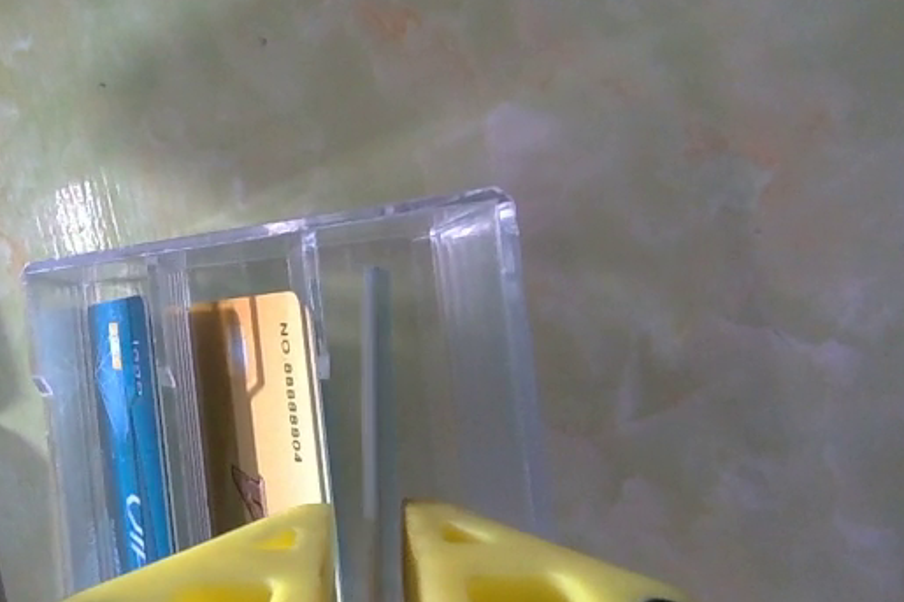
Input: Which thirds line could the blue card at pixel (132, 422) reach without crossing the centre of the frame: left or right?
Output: left
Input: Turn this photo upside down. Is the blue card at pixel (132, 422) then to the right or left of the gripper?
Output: right
